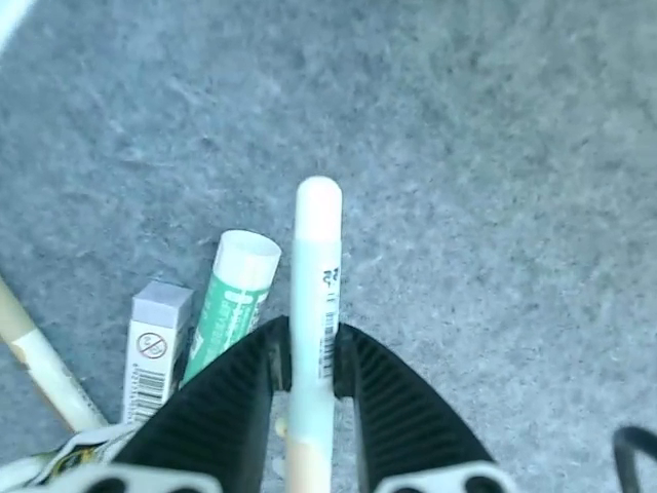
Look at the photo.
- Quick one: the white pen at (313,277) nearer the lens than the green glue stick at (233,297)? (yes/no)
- yes
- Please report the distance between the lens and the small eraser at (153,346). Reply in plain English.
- The estimated depth of the small eraser at (153,346) from the camera is 6.2 in.
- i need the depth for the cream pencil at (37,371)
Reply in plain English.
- From the lens, the cream pencil at (37,371) is about 6.6 in away.
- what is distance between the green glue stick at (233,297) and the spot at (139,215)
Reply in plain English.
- The distance from the green glue stick at (233,297) to the spot at (139,215) is 1.8 in.
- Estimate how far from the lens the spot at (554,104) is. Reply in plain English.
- The spot at (554,104) has a depth from the camera of 5.8 in.
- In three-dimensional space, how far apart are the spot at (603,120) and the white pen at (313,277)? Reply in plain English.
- The real-world distance between the spot at (603,120) and the white pen at (313,277) is approximately 4.2 in.
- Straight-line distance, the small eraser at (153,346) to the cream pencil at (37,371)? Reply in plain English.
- Straight-line distance, the small eraser at (153,346) to the cream pencil at (37,371): 1.9 in.
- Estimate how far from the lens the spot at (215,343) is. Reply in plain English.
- The distance between the lens and the spot at (215,343) is 6.0 in.
